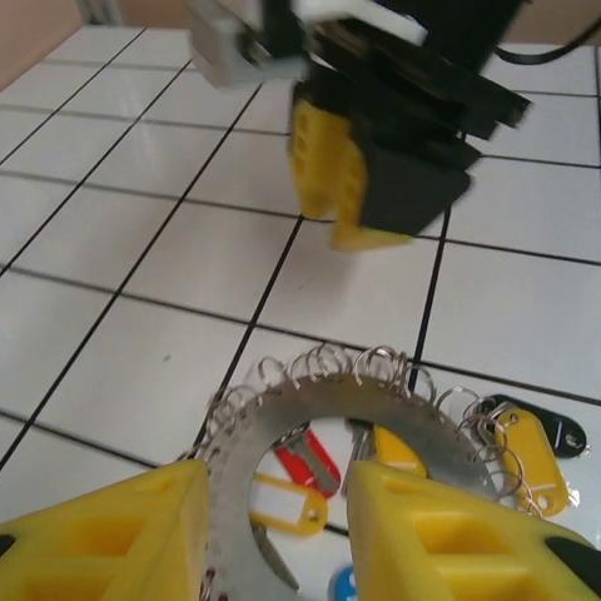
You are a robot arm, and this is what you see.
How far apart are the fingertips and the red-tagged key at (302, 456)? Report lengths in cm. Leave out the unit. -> 16.2
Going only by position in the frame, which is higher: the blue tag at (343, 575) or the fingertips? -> the fingertips
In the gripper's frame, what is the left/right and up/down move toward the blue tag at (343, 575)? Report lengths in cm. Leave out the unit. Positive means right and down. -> 3.0, 12.9
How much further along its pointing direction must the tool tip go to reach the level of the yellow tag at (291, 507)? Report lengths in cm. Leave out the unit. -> 9.8
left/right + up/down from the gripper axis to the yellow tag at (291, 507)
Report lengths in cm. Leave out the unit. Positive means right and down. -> 0.8, 11.9
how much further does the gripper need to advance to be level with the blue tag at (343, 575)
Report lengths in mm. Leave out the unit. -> 70
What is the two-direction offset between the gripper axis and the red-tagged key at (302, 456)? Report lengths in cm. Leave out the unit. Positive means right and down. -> 1.4, 10.7
